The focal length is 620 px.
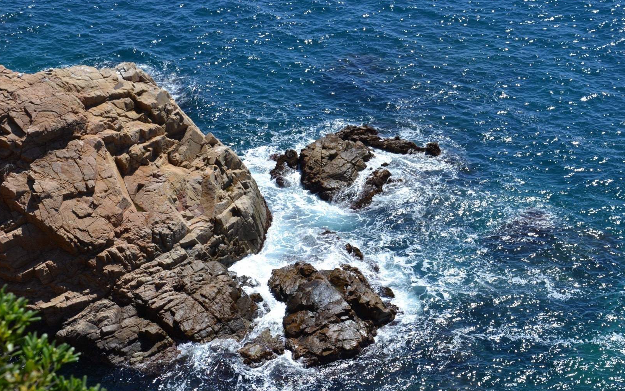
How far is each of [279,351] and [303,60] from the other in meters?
42.8

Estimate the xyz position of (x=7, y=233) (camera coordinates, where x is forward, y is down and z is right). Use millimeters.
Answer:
(42523, 2565, -20604)

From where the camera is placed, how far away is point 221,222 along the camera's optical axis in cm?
4903

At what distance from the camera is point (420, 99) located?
70.8 m

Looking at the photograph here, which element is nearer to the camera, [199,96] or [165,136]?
[165,136]

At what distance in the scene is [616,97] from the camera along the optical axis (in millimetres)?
67960

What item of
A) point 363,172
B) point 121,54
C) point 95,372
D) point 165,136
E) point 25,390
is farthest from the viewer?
point 121,54

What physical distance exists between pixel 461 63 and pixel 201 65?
31.5m

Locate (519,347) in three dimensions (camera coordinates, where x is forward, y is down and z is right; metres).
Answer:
(43.94, 10.76, 14.65)

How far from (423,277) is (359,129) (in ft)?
64.2

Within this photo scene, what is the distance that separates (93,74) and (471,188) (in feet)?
114

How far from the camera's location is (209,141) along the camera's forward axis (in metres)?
53.4

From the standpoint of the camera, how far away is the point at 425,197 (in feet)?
191

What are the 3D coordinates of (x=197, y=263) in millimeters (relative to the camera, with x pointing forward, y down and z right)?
(46602, 5021, -8525)

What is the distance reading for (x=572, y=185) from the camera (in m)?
58.3

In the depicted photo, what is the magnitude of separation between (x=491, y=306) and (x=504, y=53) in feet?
132

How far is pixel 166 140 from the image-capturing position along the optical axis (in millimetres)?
50350

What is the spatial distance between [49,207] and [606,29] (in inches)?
2743

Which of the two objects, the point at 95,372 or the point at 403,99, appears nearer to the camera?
the point at 95,372

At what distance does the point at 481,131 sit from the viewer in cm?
6583

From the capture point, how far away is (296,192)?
59.8 meters

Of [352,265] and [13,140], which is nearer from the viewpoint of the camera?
[13,140]

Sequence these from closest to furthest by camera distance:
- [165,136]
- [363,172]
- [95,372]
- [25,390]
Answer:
[25,390] → [95,372] → [165,136] → [363,172]
